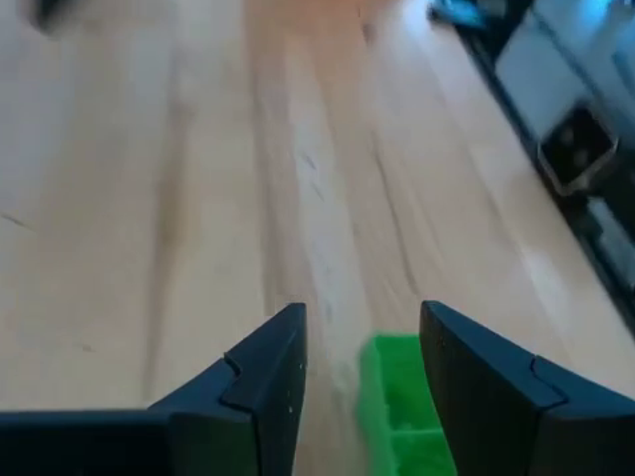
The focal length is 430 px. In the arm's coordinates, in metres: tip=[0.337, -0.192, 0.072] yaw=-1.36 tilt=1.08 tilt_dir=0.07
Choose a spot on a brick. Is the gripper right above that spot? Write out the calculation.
Brick: pixel (396, 398)
Going straight down, the gripper lands at: (297, 415)
Error right in the image: about 0.038 m
Error up in the image: about 0.008 m
Image right, in the arm's axes = (cos(yaw), sin(yaw)) = (cos(-1.36), sin(-1.36)) = (0.209, -0.978)
Image up, in the arm's axes = (-sin(yaw), cos(yaw)) = (0.978, 0.209)
Move = error right * image right + error up * image up = 0.038 * (0.209, -0.978) + 0.008 * (0.978, 0.209) = (0.016, -0.035) m
Goal = tip + move = (0.337, -0.192) + (0.016, -0.035) = (0.353, -0.227) m
Distance to move = sqrt(0.016^2 + (-0.035)^2) = 0.038 m
Lined up (within 0.02 m)? 0.038 >= 0.02, so no
